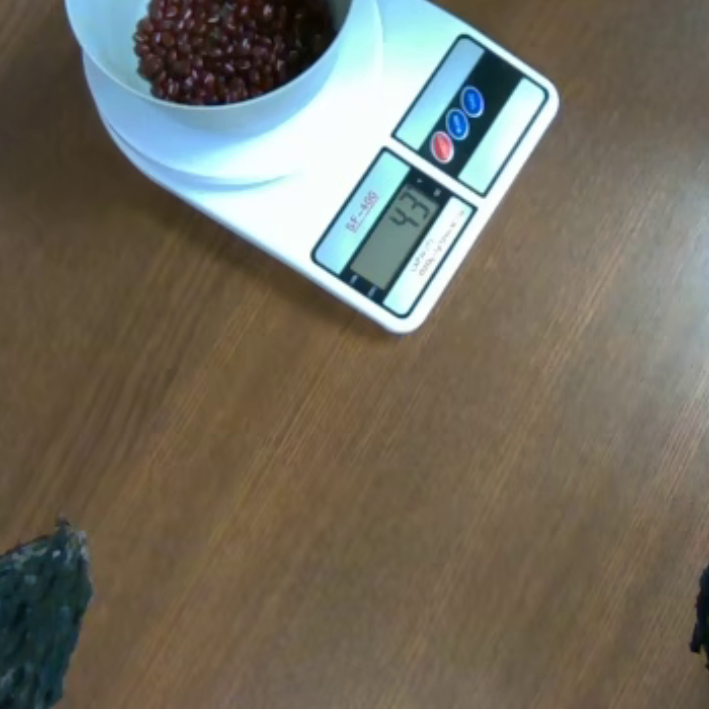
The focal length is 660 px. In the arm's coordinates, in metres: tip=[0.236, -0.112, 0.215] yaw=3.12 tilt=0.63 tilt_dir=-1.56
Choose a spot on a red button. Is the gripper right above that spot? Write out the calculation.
Red button: at (440, 142)
Spot straight below the gripper: (410, 497)
Error right in the picture ≈ 0.013 m
Error up in the picture ≈ 0.173 m
Picture right, in the arm's axes = (cos(yaw), sin(yaw)) = (cos(3.12), sin(3.12)) = (-1.000, 0.022)
Picture up, in the arm's axes = (-sin(yaw), cos(yaw)) = (-0.022, -1.000)
Move = error right × picture right + error up × picture up = 0.013 × (-1.000, 0.022) + 0.173 × (-0.022, -1.000) = (-0.017, -0.173) m
Goal = tip + move = (0.236, -0.112) + (-0.017, -0.173) = (0.219, -0.285) m
Length of the move = √((-0.017)² + (-0.173)²) = 0.174 m
Lined up (within 0.02 m)? 0.174 ≥ 0.02, so no
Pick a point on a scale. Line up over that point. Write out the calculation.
Scale: at (359, 189)
Spot straight below the gripper: (410, 497)
Error right in the picture ≈ -0.026 m
Error up in the picture ≈ 0.146 m
Picture right, in the arm's axes = (cos(yaw), sin(yaw)) = (cos(3.12), sin(3.12)) = (-1.000, 0.022)
Picture up, in the arm's axes = (-sin(yaw), cos(yaw)) = (-0.022, -1.000)
Move = error right × picture right + error up × picture up = -0.026 × (-1.000, 0.022) + 0.146 × (-0.022, -1.000) = (0.023, -0.147) m
Goal = tip + move = (0.236, -0.112) + (0.023, -0.147) = (0.259, -0.259) m
Length of the move = √(0.023² + (-0.147)²) = 0.149 m
Lined up before the move (within 0.02 m)? 0.149 ≥ 0.02, so no
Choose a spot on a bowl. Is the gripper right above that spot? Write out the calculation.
Bowl: at (116, 17)
Spot straight below the gripper: (410, 497)
Error right in the picture ≈ -0.134 m
Error up in the picture ≈ 0.210 m
Picture right, in the arm's axes = (cos(yaw), sin(yaw)) = (cos(3.12), sin(3.12)) = (-1.000, 0.022)
Picture up, in the arm's axes = (-sin(yaw), cos(yaw)) = (-0.022, -1.000)
Move = error right × picture right + error up × picture up = -0.134 × (-1.000, 0.022) + 0.210 × (-0.022, -1.000) = (0.129, -0.213) m
Goal = tip + move = (0.236, -0.112) + (0.129, -0.213) = (0.365, -0.325) m
Length of the move = √(0.129² + (-0.213)²) = 0.249 m
Lined up (within 0.02 m)? 0.249 ≥ 0.02, so no
